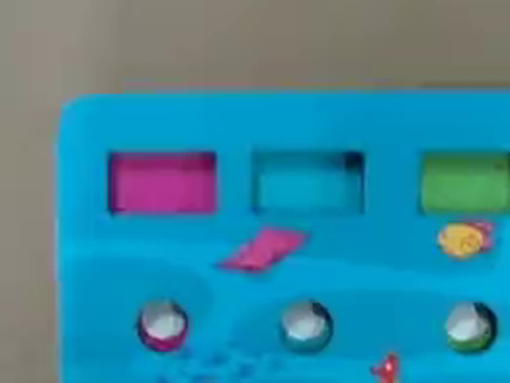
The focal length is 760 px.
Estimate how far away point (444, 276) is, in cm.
17.3
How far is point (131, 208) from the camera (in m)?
0.176
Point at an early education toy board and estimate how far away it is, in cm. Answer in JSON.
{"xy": [497, 344], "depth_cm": 17.4}
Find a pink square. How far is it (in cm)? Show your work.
Pixel: (149, 182)
Endpoints: (110, 183), (215, 183)
Size in pixels = 215 - 110 = 105 px
Actual size ≈ 2.4 cm
Depth = focal length * actual size / size in pixels = 760 * 2.4 / 105 = 17.4 cm
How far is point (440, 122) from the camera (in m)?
0.170
